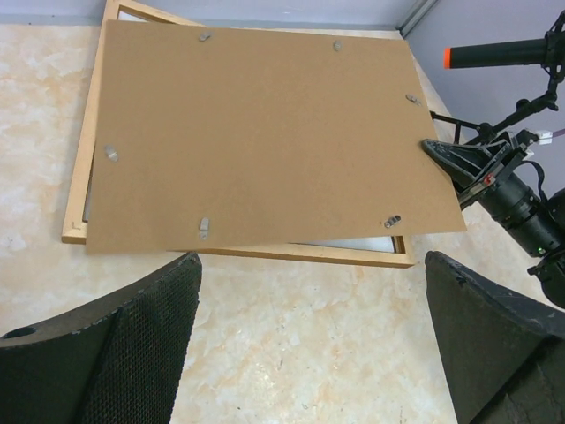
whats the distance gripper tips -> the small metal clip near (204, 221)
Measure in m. 0.264
